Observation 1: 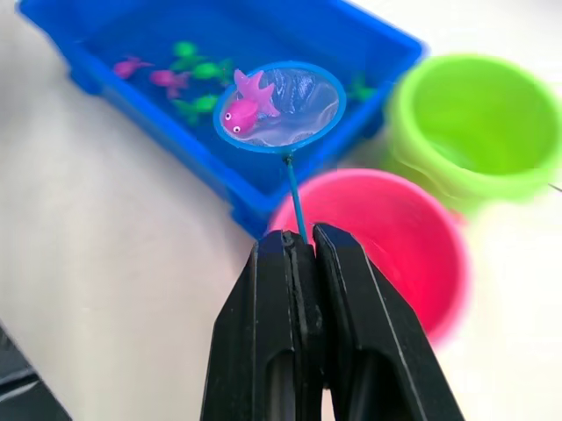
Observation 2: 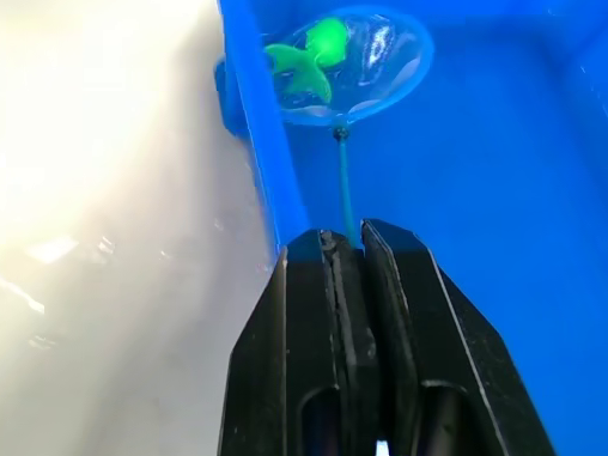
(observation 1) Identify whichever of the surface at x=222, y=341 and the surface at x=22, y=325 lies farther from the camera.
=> The surface at x=22, y=325.
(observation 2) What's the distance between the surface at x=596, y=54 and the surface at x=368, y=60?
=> 13.1 cm.
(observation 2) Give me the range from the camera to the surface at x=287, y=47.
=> 18.9 cm.
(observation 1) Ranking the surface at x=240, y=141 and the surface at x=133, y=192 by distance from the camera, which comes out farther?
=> The surface at x=133, y=192.
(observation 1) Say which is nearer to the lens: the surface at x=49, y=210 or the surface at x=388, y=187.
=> The surface at x=388, y=187.
